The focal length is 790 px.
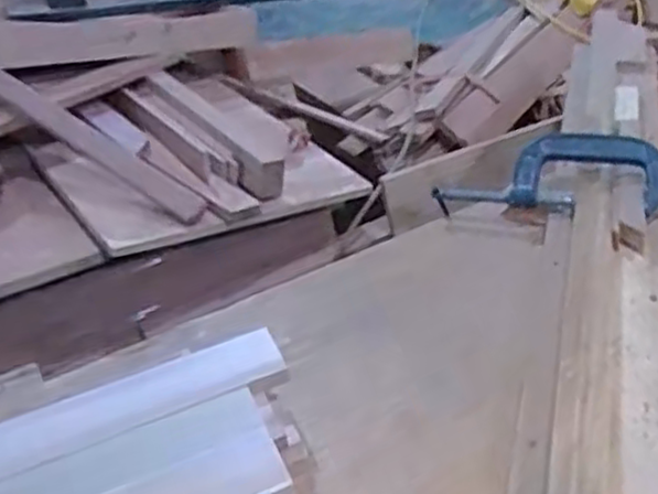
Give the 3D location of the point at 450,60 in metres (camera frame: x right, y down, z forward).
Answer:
(0.290, -0.448, 1.853)

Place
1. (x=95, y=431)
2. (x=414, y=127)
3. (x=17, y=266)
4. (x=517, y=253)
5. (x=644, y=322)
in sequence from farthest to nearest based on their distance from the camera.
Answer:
(x=414, y=127) > (x=17, y=266) > (x=517, y=253) > (x=644, y=322) > (x=95, y=431)

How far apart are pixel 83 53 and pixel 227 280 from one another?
0.479 metres

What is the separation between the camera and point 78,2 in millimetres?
1584

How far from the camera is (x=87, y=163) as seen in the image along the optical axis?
1264 millimetres

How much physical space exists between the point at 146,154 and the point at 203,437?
72.7 centimetres

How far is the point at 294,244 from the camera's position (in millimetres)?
1329

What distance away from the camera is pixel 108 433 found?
63.6cm

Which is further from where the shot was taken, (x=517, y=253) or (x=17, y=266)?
(x=17, y=266)

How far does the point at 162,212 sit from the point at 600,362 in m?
0.692

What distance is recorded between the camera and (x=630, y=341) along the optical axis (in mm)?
677

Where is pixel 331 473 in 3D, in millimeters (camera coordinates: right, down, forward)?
(3, 181, 646)

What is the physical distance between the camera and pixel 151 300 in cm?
121.3

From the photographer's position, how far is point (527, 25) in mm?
1804

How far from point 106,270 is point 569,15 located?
128.8 centimetres

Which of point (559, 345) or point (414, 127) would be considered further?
point (414, 127)

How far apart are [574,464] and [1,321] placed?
0.837 meters

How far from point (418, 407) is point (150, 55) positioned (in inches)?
40.87

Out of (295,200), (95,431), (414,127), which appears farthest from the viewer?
(414,127)

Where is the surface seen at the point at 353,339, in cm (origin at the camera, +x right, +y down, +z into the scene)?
(2.5, 9.1, 78.7)

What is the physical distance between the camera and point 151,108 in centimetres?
145.1

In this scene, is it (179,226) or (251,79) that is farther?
(251,79)

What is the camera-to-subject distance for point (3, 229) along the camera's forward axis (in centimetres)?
118.2
